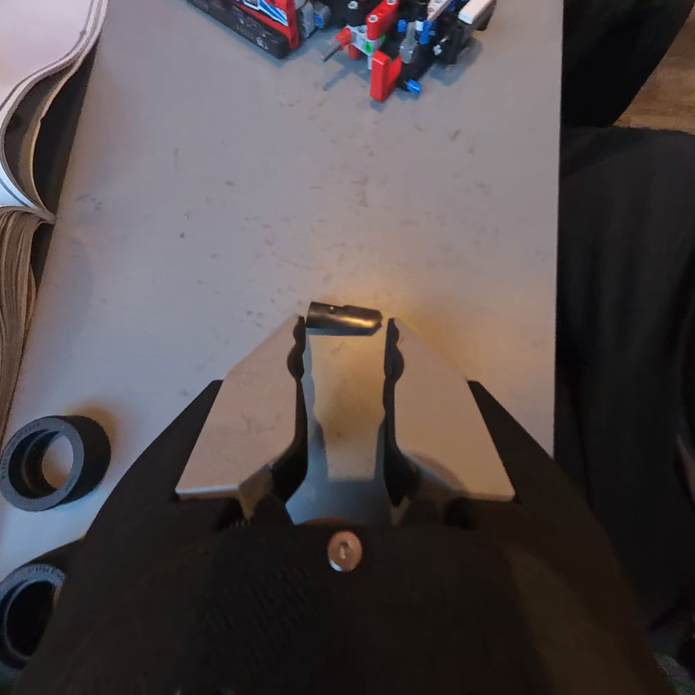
How far off is the spot at column 477, row 376 from whoever took this picture? Use cm.
Around 14.7 cm.
Please report the distance between the lens and the spot at column 432, row 31. Use cm.
Around 17.2 cm.
Give me the depth of the spot at column 376, row 154. Use cm.
Around 17.6 cm.
The spot at column 412, row 172 or the spot at column 584, row 209: which one is nearer the camera?
The spot at column 412, row 172.
Of the two, the spot at column 111, row 371 and the spot at column 665, row 50, which is closest to the camera?
The spot at column 111, row 371.
